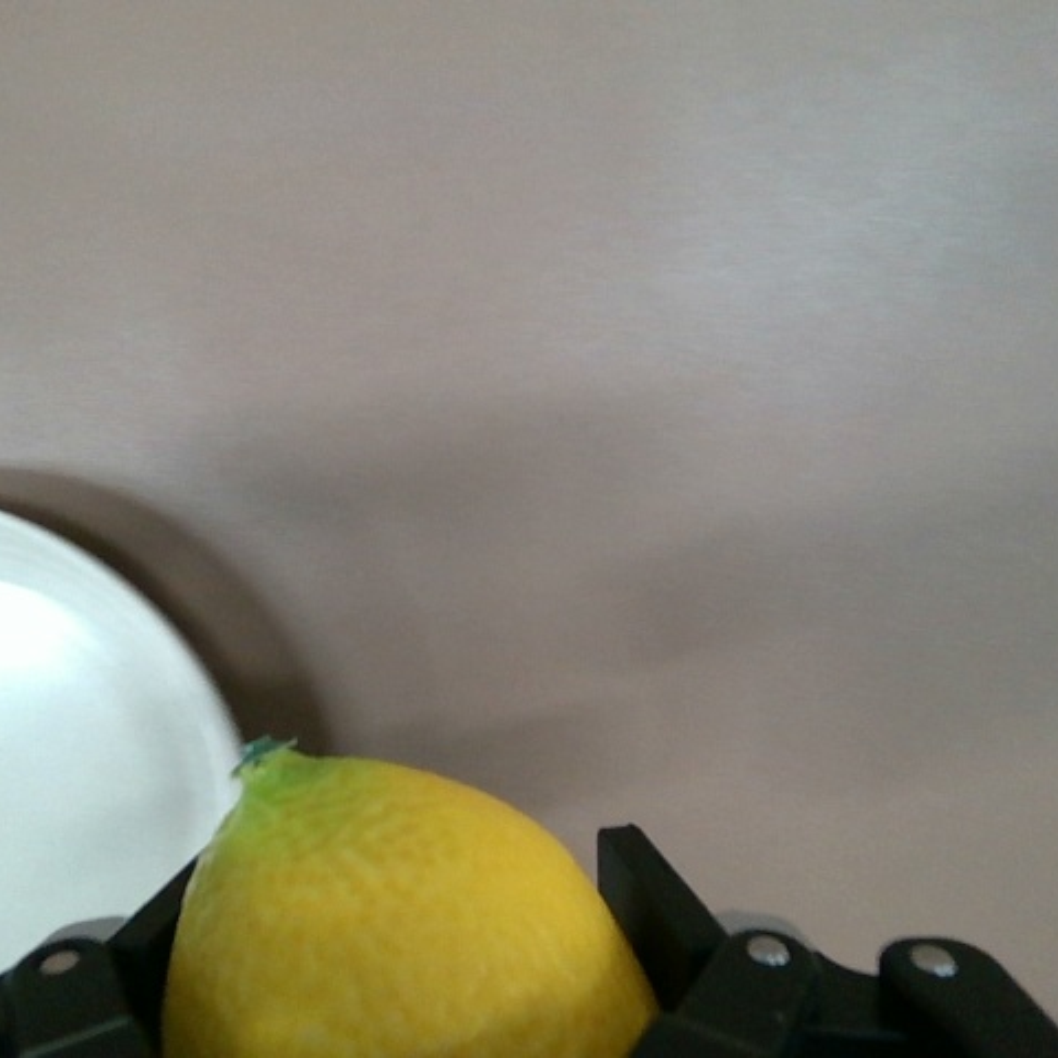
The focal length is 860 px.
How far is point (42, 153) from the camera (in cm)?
24.9
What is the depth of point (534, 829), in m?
0.13
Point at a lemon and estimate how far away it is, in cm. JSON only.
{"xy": [378, 909], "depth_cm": 10.9}
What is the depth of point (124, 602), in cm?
25.8
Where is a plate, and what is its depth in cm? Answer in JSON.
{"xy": [9, 743], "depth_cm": 28.0}
